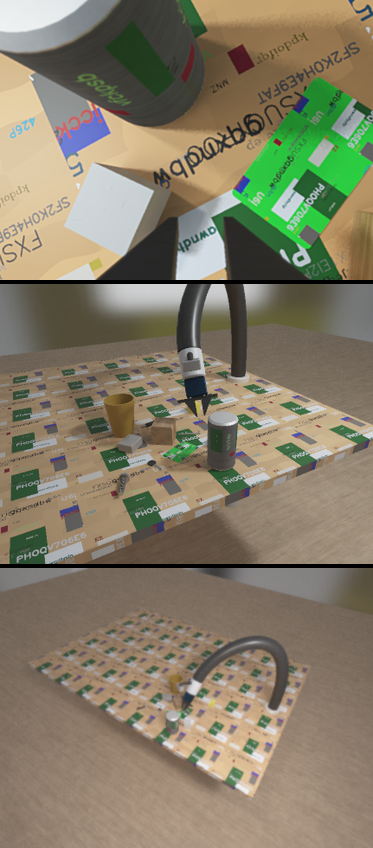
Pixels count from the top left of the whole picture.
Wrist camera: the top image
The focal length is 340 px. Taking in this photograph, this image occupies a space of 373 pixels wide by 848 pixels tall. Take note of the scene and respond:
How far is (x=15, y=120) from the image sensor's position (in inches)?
9.28

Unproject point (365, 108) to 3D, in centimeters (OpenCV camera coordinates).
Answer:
(10.2, -1.8, 19.0)

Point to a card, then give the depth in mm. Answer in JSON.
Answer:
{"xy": [313, 161], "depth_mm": 192}

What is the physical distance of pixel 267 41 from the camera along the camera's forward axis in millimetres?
209

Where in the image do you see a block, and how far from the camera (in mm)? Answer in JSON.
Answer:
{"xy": [116, 207], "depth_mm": 174}

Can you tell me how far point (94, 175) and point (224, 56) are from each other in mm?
105

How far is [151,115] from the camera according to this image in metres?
0.183

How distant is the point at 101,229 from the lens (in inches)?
6.85

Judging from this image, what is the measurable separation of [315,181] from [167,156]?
3.49 inches

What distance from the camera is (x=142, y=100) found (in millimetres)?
158

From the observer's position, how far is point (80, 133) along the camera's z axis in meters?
0.225

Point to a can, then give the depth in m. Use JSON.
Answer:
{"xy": [87, 30], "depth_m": 0.098}

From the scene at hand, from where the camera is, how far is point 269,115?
202mm

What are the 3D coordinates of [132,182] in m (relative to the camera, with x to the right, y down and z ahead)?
(-0.028, 0.022, 0.175)

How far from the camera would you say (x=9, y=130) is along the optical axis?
9.27 inches
